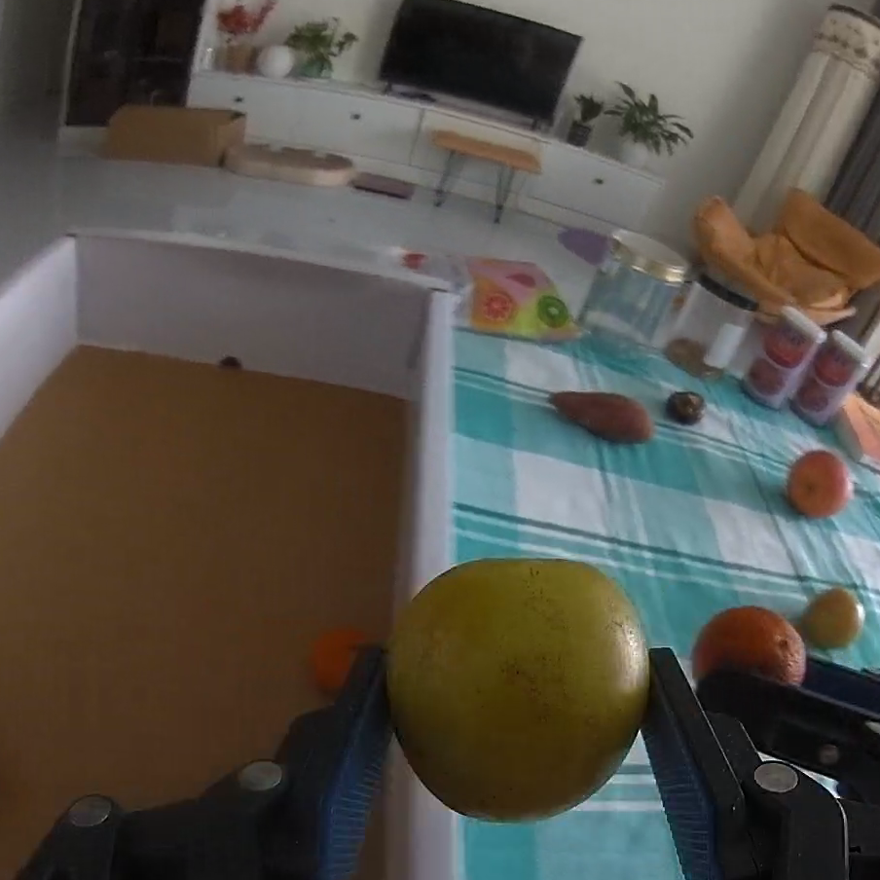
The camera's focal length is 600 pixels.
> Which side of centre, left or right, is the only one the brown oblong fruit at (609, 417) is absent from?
left
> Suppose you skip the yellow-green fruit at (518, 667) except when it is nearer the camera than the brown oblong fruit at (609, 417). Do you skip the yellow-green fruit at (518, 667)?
no
